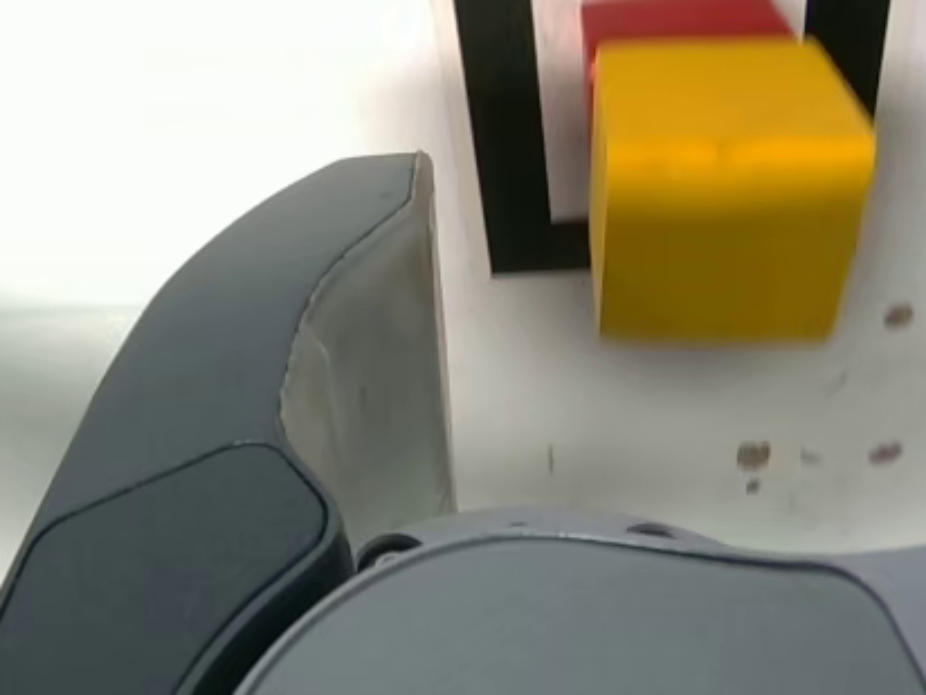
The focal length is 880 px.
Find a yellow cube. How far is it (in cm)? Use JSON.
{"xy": [727, 183], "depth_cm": 13.4}
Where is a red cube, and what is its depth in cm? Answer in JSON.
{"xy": [673, 16], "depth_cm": 19.0}
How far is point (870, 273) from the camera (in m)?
0.23
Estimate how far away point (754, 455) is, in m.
0.28
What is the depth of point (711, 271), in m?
0.14
